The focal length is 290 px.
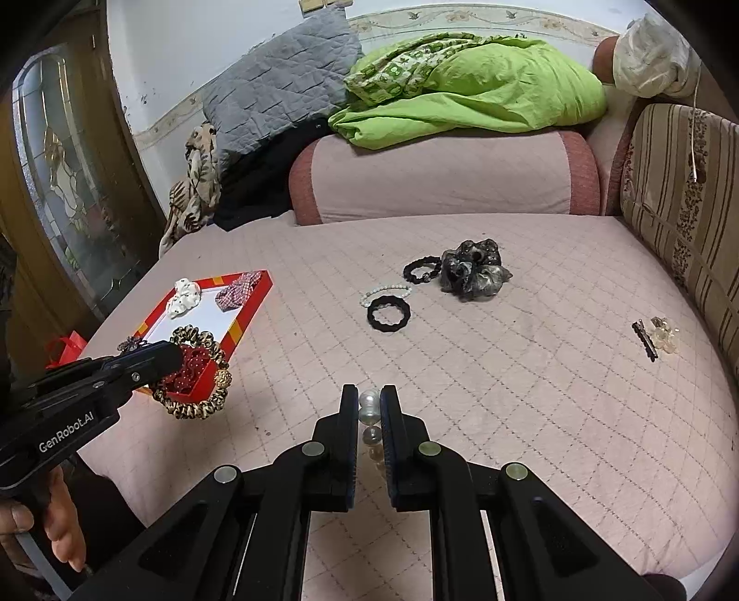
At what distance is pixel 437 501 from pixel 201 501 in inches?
2.43

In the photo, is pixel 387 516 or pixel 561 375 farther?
pixel 561 375

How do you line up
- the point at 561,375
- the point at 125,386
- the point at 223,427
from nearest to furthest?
1. the point at 125,386
2. the point at 561,375
3. the point at 223,427

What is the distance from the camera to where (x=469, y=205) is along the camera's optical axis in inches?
22.34

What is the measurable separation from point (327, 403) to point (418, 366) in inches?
4.10

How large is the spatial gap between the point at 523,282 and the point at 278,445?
37.0cm

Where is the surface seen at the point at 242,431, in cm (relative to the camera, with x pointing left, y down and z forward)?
(13.4, 12.1, 27.2)

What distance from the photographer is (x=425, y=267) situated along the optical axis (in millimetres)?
428

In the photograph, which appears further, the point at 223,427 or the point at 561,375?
the point at 223,427

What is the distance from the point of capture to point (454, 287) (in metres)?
0.360

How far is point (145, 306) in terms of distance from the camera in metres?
0.567

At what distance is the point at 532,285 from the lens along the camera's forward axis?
1.137 feet

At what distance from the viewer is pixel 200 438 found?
26.7cm

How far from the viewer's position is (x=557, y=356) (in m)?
0.259

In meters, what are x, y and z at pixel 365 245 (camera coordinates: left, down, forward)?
(0.000, -0.138, 0.521)

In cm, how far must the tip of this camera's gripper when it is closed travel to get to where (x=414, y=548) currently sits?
14.7

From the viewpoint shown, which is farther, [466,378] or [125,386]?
[466,378]

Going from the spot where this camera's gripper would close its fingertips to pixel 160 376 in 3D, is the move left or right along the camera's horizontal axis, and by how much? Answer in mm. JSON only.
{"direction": "left", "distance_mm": 119}

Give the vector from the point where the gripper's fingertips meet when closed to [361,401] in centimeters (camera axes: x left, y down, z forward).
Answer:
(0.3, -0.2, -1.4)

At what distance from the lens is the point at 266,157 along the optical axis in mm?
690

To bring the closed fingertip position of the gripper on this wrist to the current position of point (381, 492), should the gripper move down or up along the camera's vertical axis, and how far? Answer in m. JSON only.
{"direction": "down", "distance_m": 0.107}

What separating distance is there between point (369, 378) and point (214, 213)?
88.4 centimetres

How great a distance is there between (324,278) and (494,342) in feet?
0.938

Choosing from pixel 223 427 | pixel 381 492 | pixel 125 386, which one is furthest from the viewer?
pixel 223 427

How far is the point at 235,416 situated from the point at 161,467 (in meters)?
0.126

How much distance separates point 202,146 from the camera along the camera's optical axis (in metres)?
0.719

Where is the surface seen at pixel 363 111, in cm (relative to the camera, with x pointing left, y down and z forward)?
(0.4, -52.3, 57.7)
